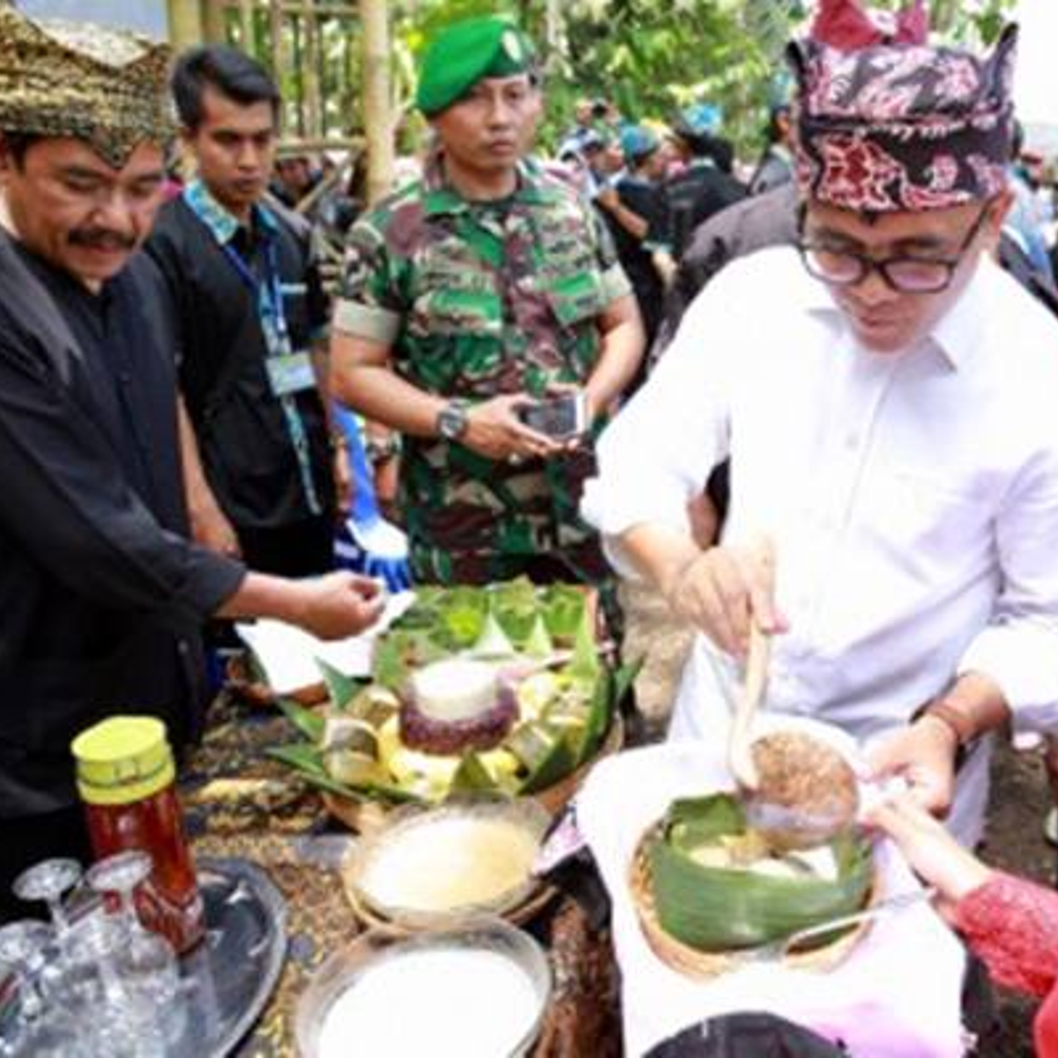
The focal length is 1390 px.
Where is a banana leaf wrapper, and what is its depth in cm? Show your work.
Location: (736, 890)
Edges: (649, 866), (866, 900)
Span in pixels = √((866 − 649)² + (900 − 866)²) = 220 px
Physical span ≈ 20.4 cm
Depth = focal length × physical span / span in pixels = 1390 × 20.4 / 220 = 128.9 cm
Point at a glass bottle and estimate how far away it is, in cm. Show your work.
Location: (141, 818)
Edges: (104, 720), (189, 948)
Span in pixels = √((189 − 104)² + (948 − 720)²) = 243 px
Physical span ≈ 24.6 cm
Depth = focal length × physical span / span in pixels = 1390 × 24.6 / 243 = 140.7 cm
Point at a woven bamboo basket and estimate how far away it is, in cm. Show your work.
Location: (718, 958)
Edges: (638, 913), (847, 956)
Span in pixels = √((847 − 638)² + (956 − 913)²) = 213 px
Physical span ≈ 19.7 cm
Depth = focal length × physical span / span in pixels = 1390 × 19.7 / 213 = 128.6 cm
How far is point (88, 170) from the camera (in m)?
1.790
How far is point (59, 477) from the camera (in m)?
1.703
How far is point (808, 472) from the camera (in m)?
1.702
